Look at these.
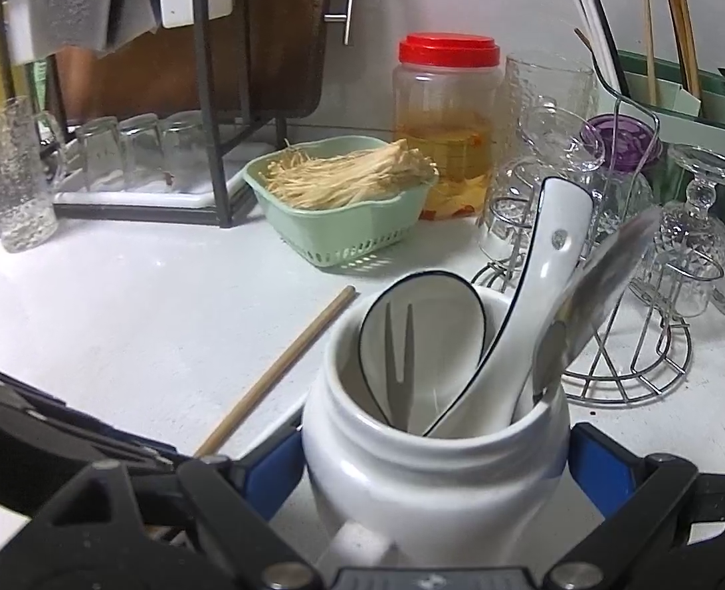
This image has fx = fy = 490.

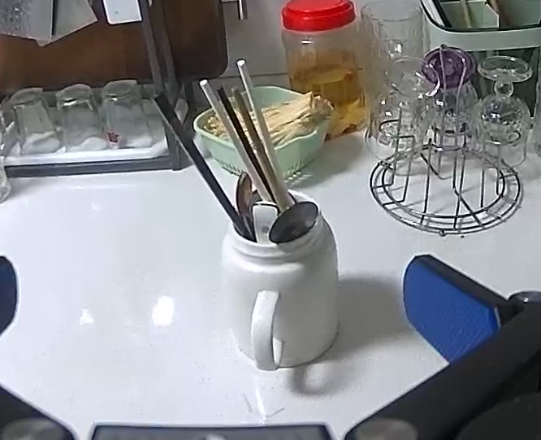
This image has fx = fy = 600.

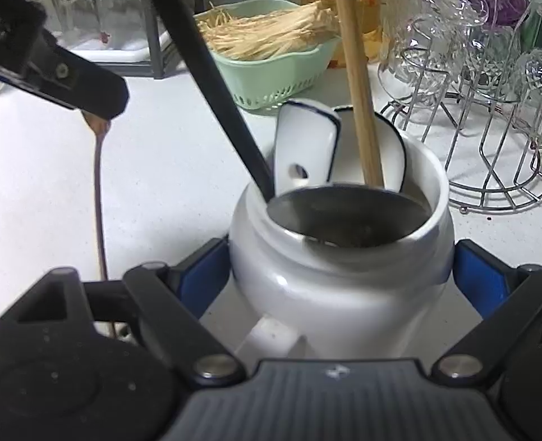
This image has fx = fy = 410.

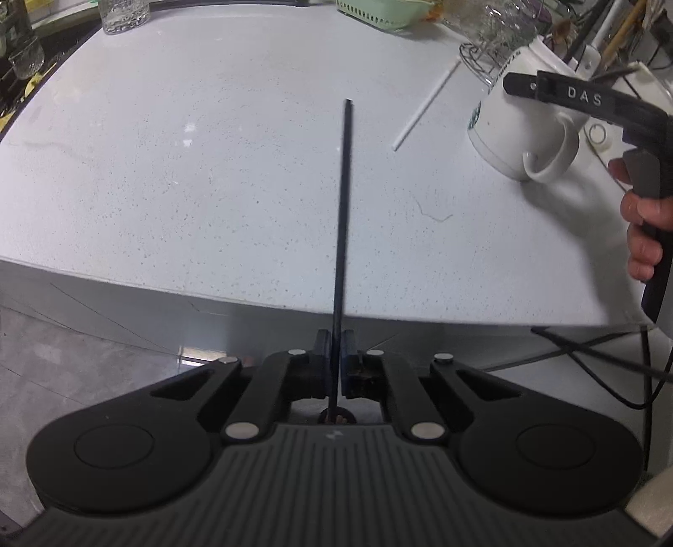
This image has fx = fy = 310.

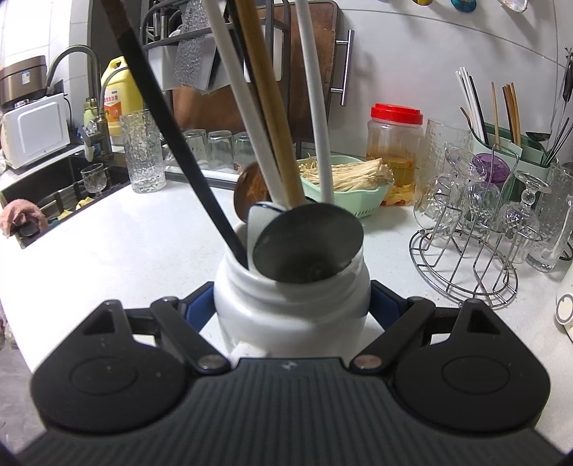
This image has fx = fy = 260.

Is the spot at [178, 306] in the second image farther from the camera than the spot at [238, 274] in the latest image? yes
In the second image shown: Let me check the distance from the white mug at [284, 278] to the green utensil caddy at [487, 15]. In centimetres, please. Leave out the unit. 46.4
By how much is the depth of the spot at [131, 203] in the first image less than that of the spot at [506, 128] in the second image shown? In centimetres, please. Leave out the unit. 12.4
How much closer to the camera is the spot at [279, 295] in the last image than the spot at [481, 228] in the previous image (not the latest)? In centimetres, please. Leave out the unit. 13.5
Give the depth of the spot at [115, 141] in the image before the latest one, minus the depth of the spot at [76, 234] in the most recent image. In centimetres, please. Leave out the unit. -13.6
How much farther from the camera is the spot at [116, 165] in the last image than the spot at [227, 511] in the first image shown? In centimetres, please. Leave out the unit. 56.2
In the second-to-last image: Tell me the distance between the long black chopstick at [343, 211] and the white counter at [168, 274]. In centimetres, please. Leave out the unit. 11.7
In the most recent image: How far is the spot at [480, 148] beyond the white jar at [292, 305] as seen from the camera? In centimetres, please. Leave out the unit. 23.2
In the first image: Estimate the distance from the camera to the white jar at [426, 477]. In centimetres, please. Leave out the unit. 10.4
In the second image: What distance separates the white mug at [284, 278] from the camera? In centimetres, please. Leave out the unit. 41.9
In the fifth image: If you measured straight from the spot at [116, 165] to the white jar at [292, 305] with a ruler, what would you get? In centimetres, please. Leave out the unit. 75.8
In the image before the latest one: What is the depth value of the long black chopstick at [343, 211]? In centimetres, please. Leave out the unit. 20.6
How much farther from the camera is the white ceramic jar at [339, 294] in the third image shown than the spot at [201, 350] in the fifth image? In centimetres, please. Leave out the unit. 4.6
